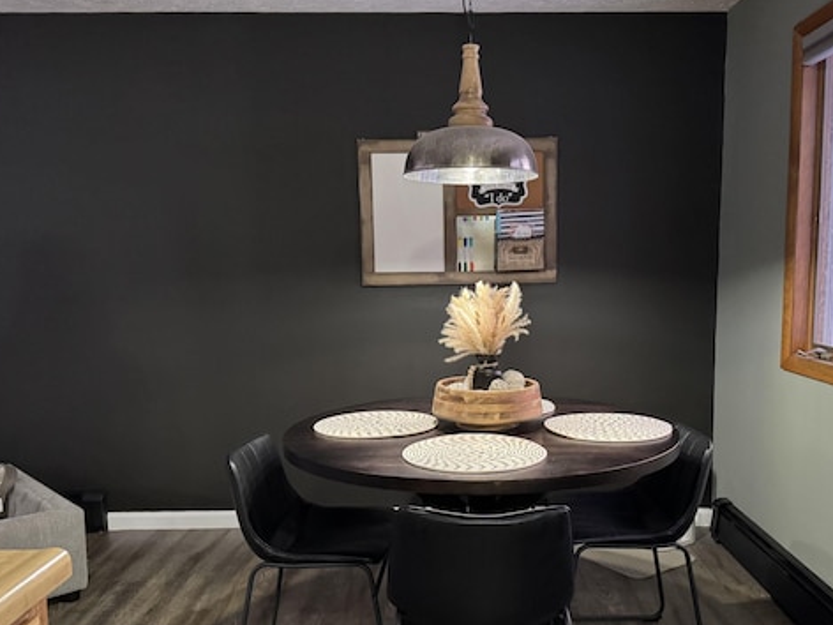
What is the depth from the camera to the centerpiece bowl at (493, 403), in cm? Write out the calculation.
Opposite edges: (431, 402), (542, 405)
True span across the line of sight ≈ 34.8 cm
Apparent span = √((542 − 431)² + (405 − 402)²) = 111 px
Focal length ≈ 720 px
Distance = focal length × true span / apparent span = 720 × 34.8 / 111 = 225.7 cm
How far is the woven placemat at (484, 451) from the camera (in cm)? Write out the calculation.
Opposite edges: (402, 453), (547, 453)
True span across the line of sight ≈ 39.4 cm
Apparent span = 547 − 402 = 145 px
Distance = focal length × true span / apparent span = 720 × 39.4 / 145 = 195.6 cm
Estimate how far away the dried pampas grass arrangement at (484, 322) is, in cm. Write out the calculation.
Opposite edges: (443, 323), (531, 323)
True span across the line of sight ≈ 27.7 cm
Apparent span = 531 − 443 = 88 px
Distance = focal length × true span / apparent span = 720 × 27.7 / 88 = 226.6 cm
